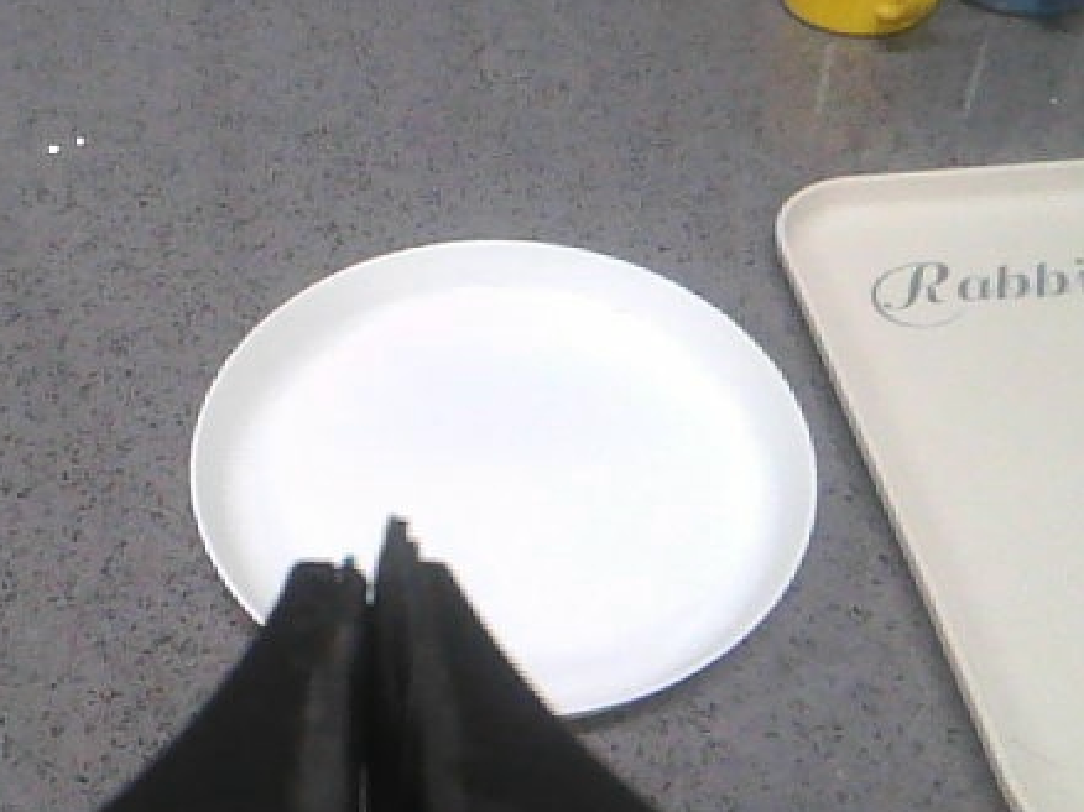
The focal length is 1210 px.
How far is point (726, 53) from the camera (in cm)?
54.3
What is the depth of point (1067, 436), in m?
0.370
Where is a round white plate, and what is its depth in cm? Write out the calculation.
Position in the image: (580, 436)
Edges: (221, 371), (802, 552)
Apparent span = √((802 - 221)² + (552 - 371)²) = 609 px
Real span ≈ 18.5 cm
Depth = focal length × real span / apparent span = 1210 × 18.5 / 609 = 36.8 cm
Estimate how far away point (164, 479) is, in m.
0.393
